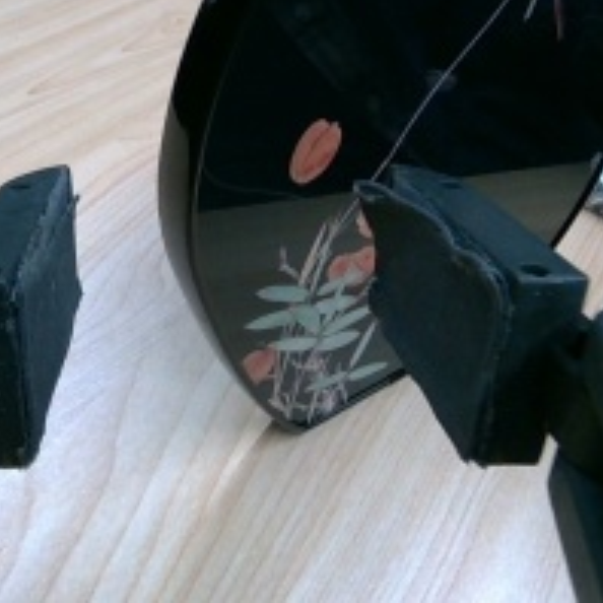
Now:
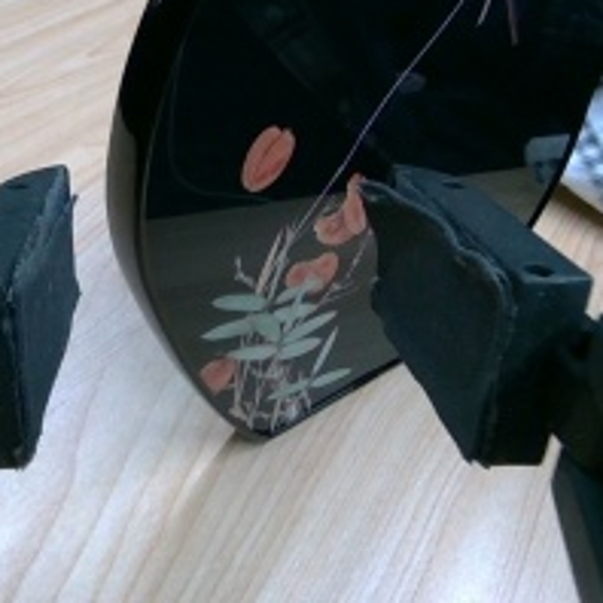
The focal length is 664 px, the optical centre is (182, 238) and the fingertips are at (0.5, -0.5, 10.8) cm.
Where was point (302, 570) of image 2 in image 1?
[339, 560]
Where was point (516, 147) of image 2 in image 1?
[551, 145]
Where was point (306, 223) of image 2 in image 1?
[348, 217]
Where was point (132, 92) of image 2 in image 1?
[186, 87]
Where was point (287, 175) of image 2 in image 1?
[332, 167]
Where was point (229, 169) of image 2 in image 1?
[276, 161]
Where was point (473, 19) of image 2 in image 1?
[519, 16]
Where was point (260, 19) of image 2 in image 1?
[289, 17]
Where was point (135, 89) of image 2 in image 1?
[189, 84]
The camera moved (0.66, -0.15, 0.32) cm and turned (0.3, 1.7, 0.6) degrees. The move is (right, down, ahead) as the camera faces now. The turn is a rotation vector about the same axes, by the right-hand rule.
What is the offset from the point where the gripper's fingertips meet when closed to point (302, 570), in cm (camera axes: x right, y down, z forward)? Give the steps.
Same point in image 1: (339, 560)
Lens distortion: small
Without the rotation = (339, 560) rotated by (-0.3, -1.7, -0.6) degrees = (322, 561)
Disparity in x = 322 - 302 = 20 px
Pixels from centre = 322 - 182 = 140 px
Depth = (focal length * move right - pixels from centre * move ahead) / disparity = (664 * 0.66 - 140 * 0.32) / 20 = (438.24 - 44.8) / 20 = 393.44 / 20 = 19.7 cm
Right of the camera = (x - centre x) * depth / focal length = (302 - 182) * 19.7 / 664 = 3.6 cm
Down from the camera = (y - centre y) * depth / focal length = (570 - 238) * 19.7 / 664 = 9.8 cm
Offset = (right, down, depth) - fingertips = (3.6, 9.8, 19.7) - (0.5, -0.5, 10.8) = (3.1, 10.3, 8.9) cm
Would the fingertips close on that exact spot? no
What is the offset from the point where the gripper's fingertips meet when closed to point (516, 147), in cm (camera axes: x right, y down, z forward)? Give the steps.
Same point in image 1: (551, 145)
Lens distortion: small
Without the rotation = (551, 145) rotated by (-0.3, -1.7, -0.6) degrees = (524, 146)
Disparity in x = 524 - 516 = 8 px, too small to triangulate
Depth by eye: about 21.7 cm
Right of the camera = (x - centre x) * depth / focal length = (516 - 182) * 21.7 / 664 = 10.9 cm
Down from the camera = (y - centre y) * depth / focal length = (147 - 238) * 21.7 / 664 = -3.0 cm
Offset = (right, down, depth) - fingertips = (10.9, -3.0, 21.7) - (0.5, -0.5, 10.8) = (10.4, -2.5, 10.9) cm
Would the fingertips close on that exact spot? no
